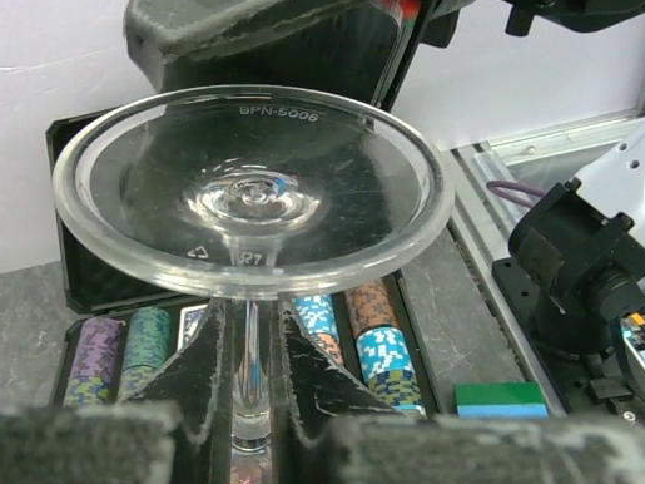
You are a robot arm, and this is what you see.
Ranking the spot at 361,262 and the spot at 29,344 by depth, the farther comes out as the spot at 29,344.
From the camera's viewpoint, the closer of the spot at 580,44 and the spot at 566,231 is the spot at 566,231.
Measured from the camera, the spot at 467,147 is 72.2 centimeters away.
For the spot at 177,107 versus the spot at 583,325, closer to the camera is the spot at 177,107.
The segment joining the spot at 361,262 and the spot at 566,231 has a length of 36.5 centimeters.
